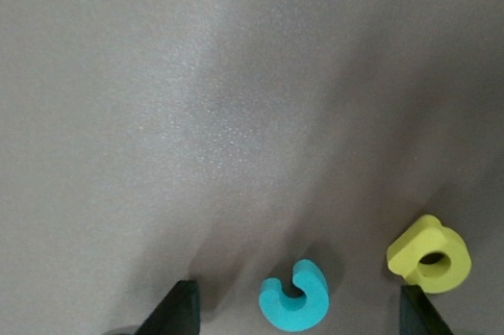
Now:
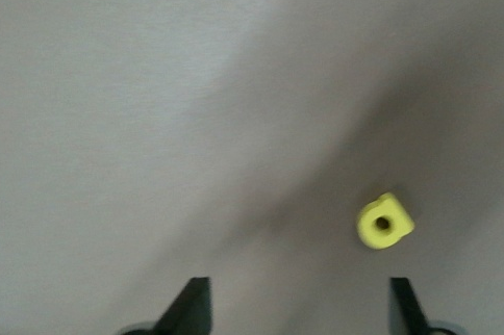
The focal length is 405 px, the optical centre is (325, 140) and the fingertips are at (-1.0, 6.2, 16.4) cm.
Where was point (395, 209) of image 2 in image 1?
[446, 240]
